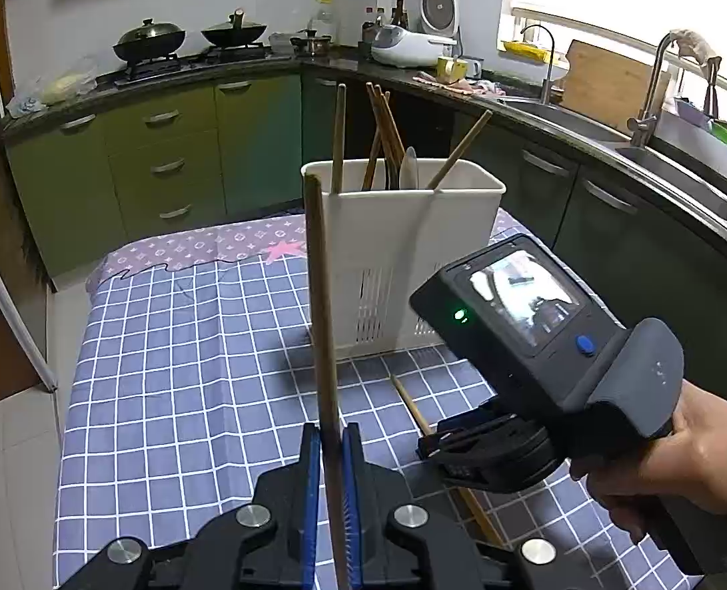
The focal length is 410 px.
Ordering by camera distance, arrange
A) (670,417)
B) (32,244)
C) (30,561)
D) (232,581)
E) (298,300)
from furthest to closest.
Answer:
1. (32,244)
2. (30,561)
3. (298,300)
4. (670,417)
5. (232,581)

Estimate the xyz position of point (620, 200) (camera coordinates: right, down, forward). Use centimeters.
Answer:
(55.4, -21.6, 74.5)

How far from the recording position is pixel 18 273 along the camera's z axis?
105.7 centimetres

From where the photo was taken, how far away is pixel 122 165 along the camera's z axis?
1383mm

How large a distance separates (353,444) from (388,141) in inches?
9.63

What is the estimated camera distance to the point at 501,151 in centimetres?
97.9

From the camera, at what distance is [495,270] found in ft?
0.626

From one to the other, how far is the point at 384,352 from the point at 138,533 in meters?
0.253

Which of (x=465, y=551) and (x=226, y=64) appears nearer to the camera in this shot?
(x=465, y=551)

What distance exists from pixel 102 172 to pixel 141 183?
180 mm

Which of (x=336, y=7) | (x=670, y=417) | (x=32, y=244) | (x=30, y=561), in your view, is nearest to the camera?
(x=670, y=417)

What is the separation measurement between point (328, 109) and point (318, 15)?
0.902m

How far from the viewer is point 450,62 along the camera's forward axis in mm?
1100

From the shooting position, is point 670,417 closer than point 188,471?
Yes

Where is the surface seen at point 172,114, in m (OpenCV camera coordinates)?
(-0.738, -0.740, 1.398)

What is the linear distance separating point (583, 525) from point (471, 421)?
128mm

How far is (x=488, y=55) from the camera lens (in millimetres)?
1442

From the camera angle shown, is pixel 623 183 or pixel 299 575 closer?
pixel 299 575

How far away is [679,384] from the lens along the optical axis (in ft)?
0.470

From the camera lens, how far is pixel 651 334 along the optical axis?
0.166m

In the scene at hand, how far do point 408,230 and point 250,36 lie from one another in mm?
1795

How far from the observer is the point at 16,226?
1131mm

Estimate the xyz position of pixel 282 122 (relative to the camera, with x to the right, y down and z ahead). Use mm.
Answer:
(-346, -784, 1713)
